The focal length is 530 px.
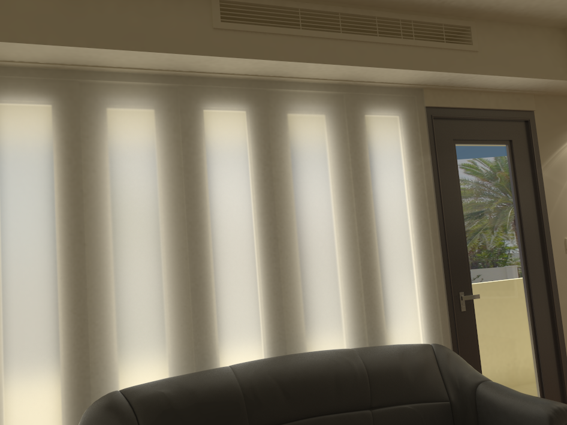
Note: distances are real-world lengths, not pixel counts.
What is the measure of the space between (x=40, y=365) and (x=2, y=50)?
160cm

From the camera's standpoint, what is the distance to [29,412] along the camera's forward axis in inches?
105

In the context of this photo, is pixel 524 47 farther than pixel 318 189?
Yes

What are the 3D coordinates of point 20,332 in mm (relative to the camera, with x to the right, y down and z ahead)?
(-1331, 607, 2701)

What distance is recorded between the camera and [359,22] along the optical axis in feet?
11.2

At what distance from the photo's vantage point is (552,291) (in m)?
3.94

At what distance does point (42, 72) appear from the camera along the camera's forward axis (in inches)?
114

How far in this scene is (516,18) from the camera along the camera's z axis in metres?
3.69

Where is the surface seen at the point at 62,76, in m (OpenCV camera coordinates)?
(-1.22, -0.75, 2.93)

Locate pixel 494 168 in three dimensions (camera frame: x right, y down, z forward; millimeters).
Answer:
(1586, -333, 3980)

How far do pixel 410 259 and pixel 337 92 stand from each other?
1211 mm

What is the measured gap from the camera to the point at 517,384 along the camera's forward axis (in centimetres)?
380

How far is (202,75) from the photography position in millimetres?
3200

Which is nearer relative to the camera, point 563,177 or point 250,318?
point 250,318

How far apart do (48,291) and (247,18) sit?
1.94 meters

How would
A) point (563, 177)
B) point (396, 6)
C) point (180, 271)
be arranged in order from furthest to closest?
point (563, 177), point (396, 6), point (180, 271)

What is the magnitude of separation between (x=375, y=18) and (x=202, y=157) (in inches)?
55.9

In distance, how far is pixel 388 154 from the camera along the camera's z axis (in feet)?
11.8

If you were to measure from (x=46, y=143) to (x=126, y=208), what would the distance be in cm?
54

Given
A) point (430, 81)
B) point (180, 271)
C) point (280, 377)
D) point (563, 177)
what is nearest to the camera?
point (280, 377)

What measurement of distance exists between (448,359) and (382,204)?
105 centimetres

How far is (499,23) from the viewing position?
3.71m
